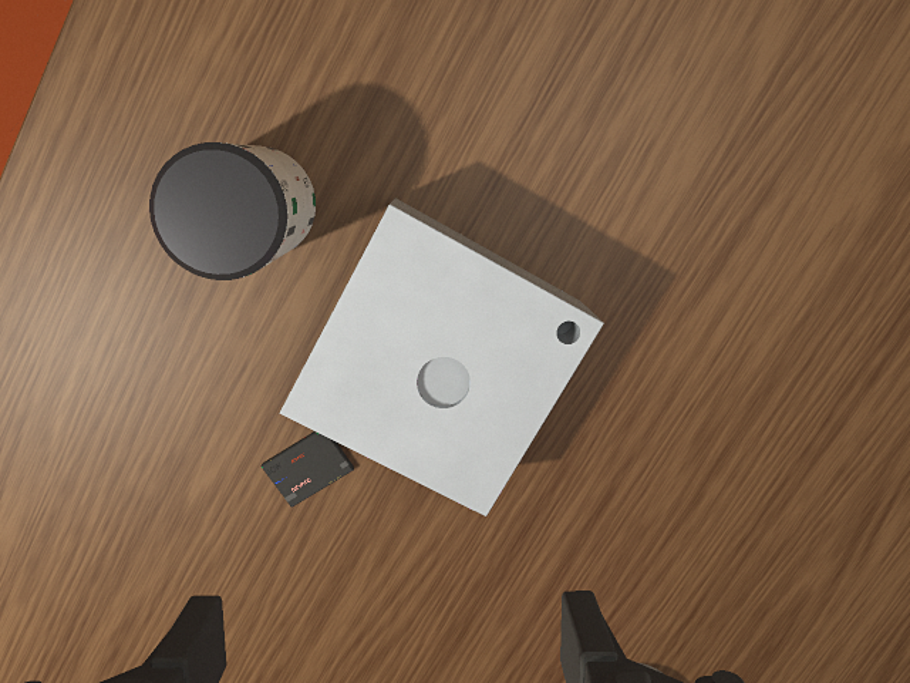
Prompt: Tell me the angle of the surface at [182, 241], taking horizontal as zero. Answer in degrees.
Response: 0 deg

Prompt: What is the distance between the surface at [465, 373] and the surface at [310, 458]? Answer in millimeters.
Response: 151 mm

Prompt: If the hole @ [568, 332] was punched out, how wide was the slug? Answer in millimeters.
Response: 15 mm

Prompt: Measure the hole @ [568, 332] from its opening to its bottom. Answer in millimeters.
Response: 29 mm

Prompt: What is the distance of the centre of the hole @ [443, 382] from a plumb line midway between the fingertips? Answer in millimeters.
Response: 46 mm

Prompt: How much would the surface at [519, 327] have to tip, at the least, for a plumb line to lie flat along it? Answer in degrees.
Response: 90 deg

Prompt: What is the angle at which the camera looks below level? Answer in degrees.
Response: 76 deg

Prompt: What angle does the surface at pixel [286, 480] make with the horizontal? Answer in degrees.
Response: 0 deg

